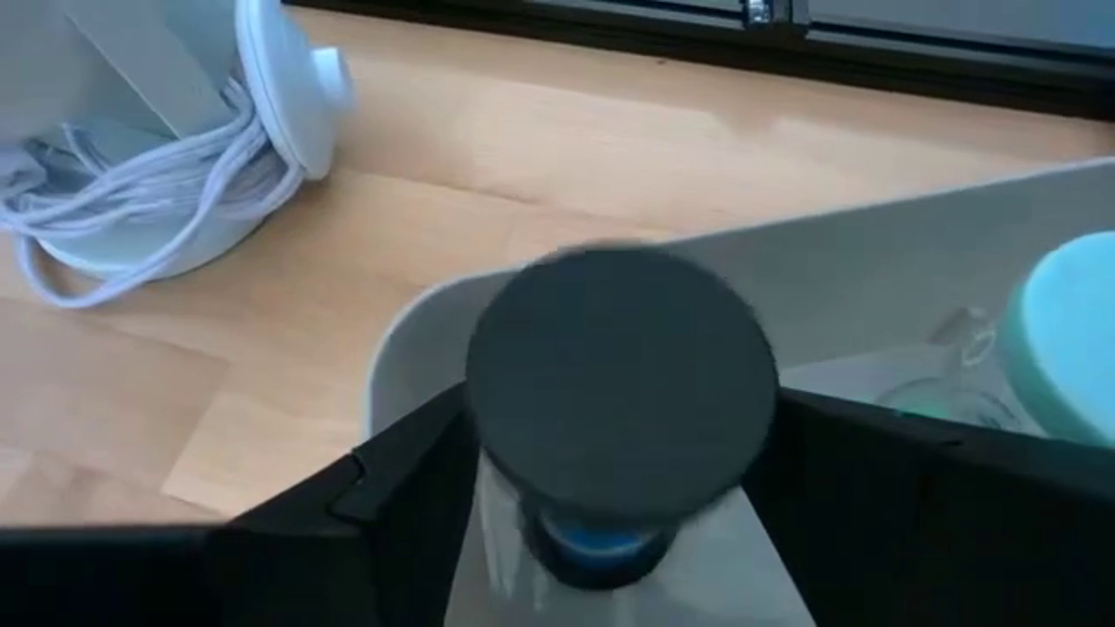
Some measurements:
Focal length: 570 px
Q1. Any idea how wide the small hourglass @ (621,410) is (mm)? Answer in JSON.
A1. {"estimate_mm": 43}

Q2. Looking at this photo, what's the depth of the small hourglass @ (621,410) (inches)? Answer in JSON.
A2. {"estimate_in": 3.0}

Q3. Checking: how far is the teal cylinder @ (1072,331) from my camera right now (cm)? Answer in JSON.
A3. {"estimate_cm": 8.6}

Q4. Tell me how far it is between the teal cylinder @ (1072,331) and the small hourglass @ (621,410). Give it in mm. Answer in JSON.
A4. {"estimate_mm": 72}

